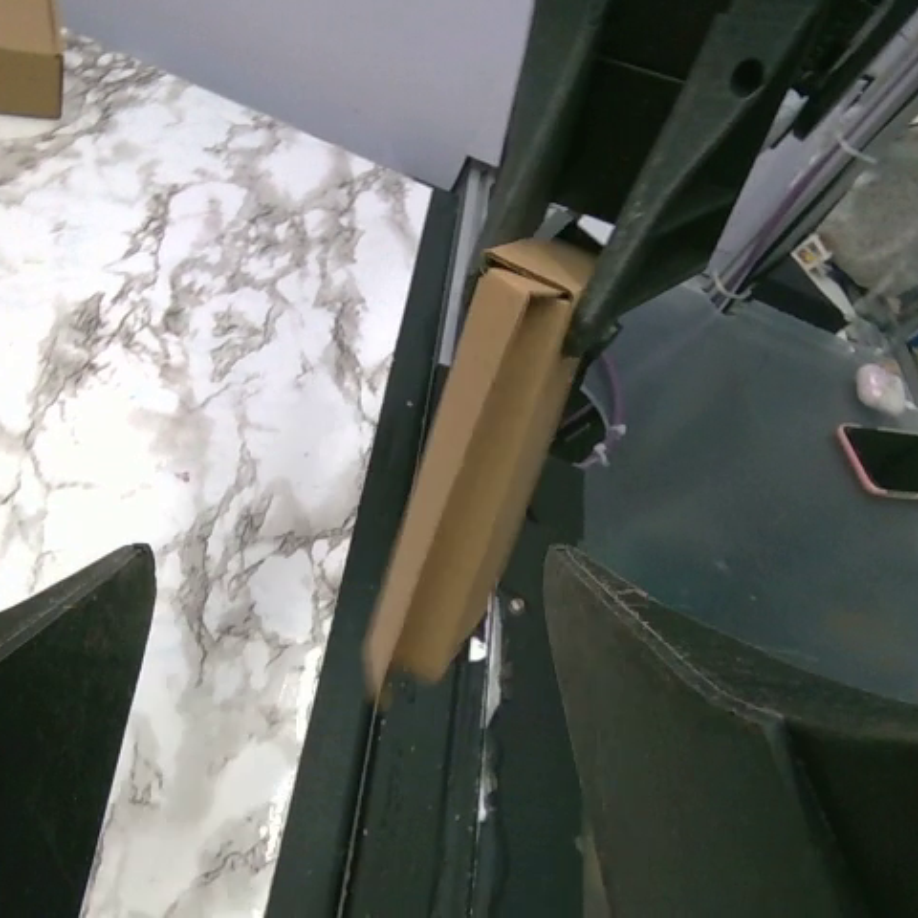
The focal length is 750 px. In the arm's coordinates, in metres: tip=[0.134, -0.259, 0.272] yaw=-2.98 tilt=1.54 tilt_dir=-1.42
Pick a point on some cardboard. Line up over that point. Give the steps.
Cardboard: pixel (511, 373)
Where the gripper would land: (183, 837)
Error right in the image ≈ 0.043 m
Error up in the image ≈ 0.065 m
Image right, in the arm's axes = (cos(yaw), sin(yaw)) = (cos(-2.98), sin(-2.98)) = (-0.987, -0.161)
Image up, in the arm's axes = (-sin(yaw), cos(yaw)) = (0.161, -0.987)
Move = error right × image right + error up × image up = 0.043 × (-0.987, -0.161) + 0.065 × (0.161, -0.987) = (-0.032, -0.071) m
Target = tip + move = (0.134, -0.259) + (-0.032, -0.071) = (0.102, -0.330) m
Distance to move = √((-0.032)² + (-0.071)²) = 0.078 m
Lined up to begin with (within 0.02 m)? 0.078 ≥ 0.02, so no
